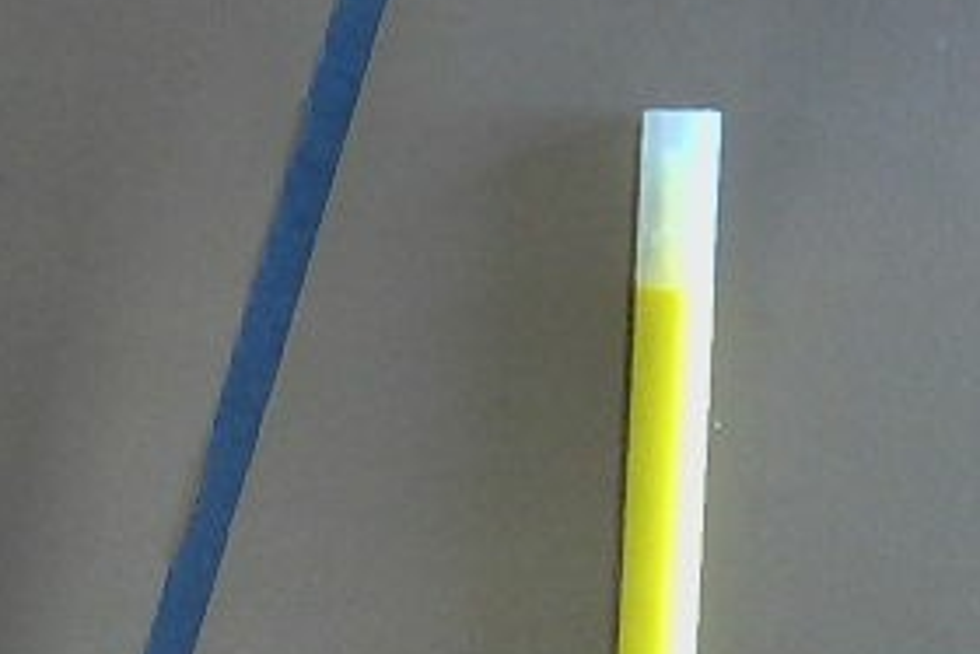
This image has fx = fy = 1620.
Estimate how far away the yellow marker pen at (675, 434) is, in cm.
32.8
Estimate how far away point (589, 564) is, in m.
0.340
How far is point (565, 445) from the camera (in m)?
0.338
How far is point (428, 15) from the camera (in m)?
0.332
